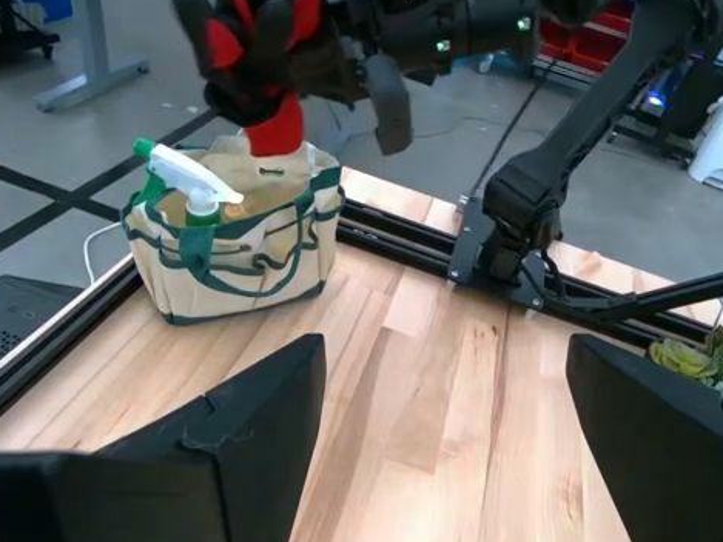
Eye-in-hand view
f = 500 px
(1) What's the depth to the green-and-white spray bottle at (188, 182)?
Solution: Approximately 0.436 metres.
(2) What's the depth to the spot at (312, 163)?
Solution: Approximately 0.537 metres.
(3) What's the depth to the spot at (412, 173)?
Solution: Approximately 2.602 metres.
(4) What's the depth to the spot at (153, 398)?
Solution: Approximately 0.448 metres.
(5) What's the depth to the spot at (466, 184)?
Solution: Approximately 2.633 metres.
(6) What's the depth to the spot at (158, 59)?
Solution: Approximately 3.064 metres.
